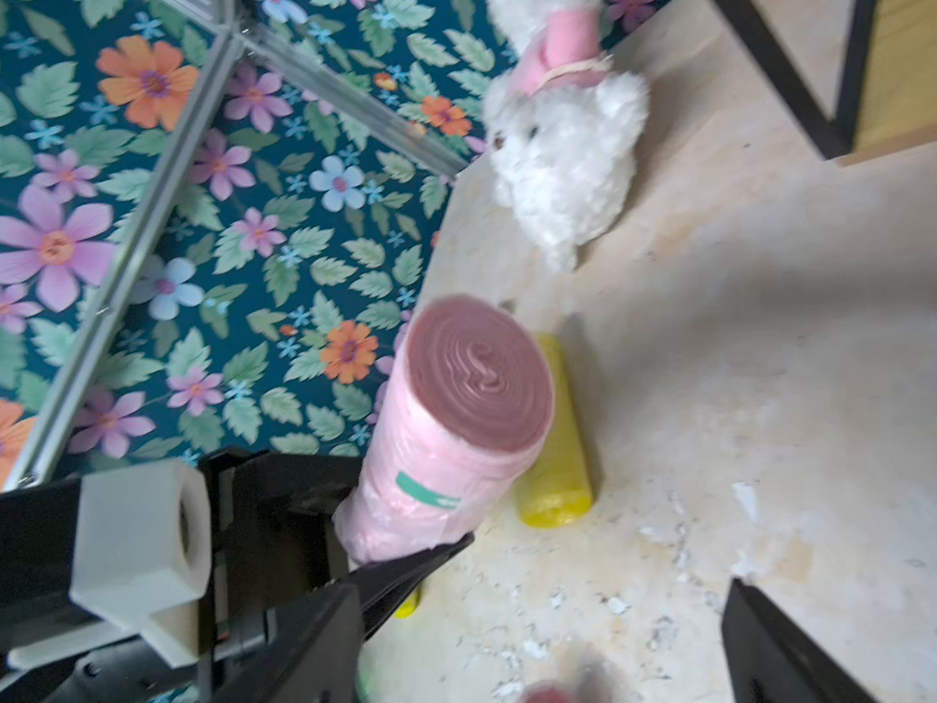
**Question:** How far in the gripper's pointing direction does the outermost pink roll near x=404, y=518 lie beyond the fingertips?
[A] 380 millimetres
[B] 92 millimetres
[C] 187 millimetres
[D] 45 millimetres
**Answer:** [D]

**Question:** Do we move right or left to line up with the outermost pink roll near x=404, y=518?
[A] right
[B] left
**Answer:** [B]

